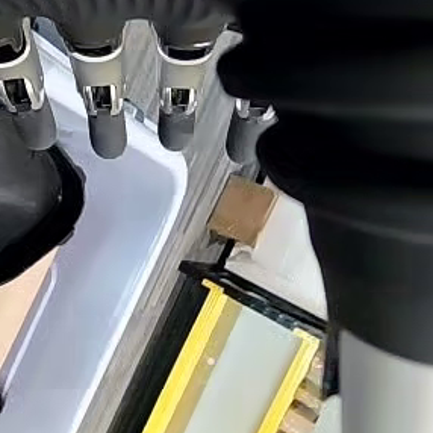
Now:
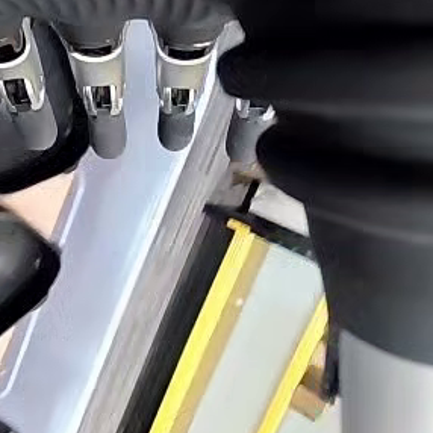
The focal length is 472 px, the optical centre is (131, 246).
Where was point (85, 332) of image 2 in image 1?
[49, 425]
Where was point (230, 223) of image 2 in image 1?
[205, 282]
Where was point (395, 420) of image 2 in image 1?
on the gripper
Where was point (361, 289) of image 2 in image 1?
on the gripper
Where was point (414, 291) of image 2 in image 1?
on the gripper
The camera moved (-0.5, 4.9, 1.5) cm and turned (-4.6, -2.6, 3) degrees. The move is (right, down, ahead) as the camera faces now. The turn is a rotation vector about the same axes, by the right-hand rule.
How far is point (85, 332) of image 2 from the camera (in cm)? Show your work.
Same point in image 1: (49, 425)
Lens distortion: small
With the camera's turn undone = (49, 425) rotated by (4.6, 2.6, -3) degrees = (81, 385)
Parallax in y = 385 − 332 = 53 px
Pixels from centre = 385 − 246 = 139 px
Depth = (focal length × move down − pixels from centre × move ahead) ÷ parallax = (472 × 4.9 − 139 × 1.5) ÷ 53 = (2312.8 − 208.5) ÷ 53 = 2104.3 ÷ 53 = 39.7 cm
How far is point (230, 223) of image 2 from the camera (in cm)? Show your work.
Same point in image 1: (205, 282)
Lens distortion: small
With the camera's turn undone = (205, 282) rotated by (4.6, 2.6, -3) degrees = (228, 240)
Parallax in y = 240 − 223 = 17 px
Pixels from centre = 240 − 246 = -6 px
Depth = (focal length × move down − pixels from centre × move ahead) ÷ parallax = (472 × 4.9 − (-6) × 1.5) ÷ 17 = (2312.8 − (-9)) ÷ 17 = 2321.8 ÷ 17 = 136.6 cm
